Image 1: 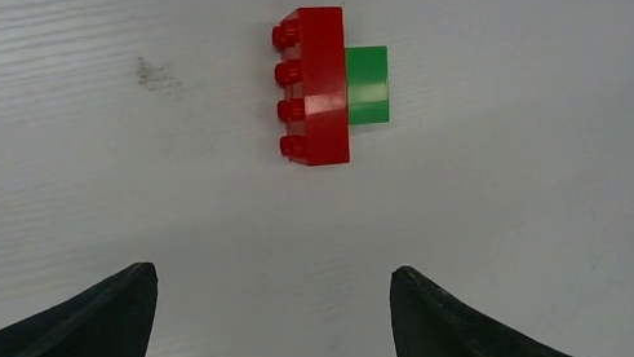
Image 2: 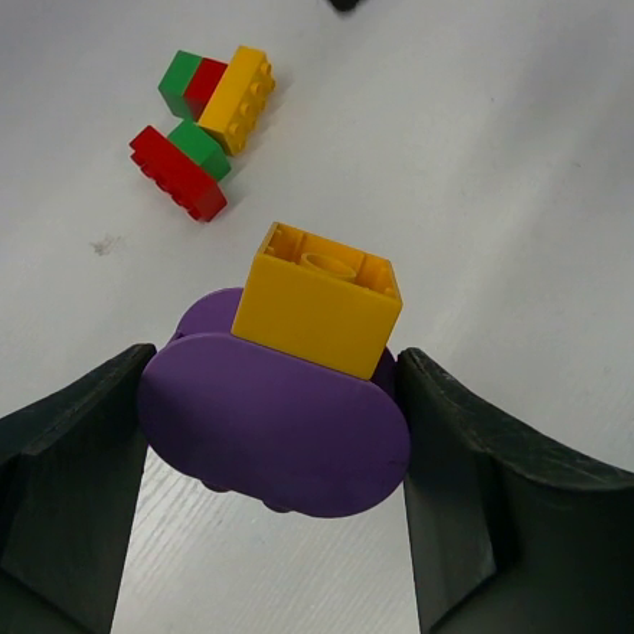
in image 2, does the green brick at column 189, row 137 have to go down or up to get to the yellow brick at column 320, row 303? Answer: Down.
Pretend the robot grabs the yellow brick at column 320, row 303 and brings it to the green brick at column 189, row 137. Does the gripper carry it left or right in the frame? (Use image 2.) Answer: Left.
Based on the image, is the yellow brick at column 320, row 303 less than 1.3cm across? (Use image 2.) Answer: No.
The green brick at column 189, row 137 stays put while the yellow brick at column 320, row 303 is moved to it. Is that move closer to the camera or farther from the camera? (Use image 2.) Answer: Farther.
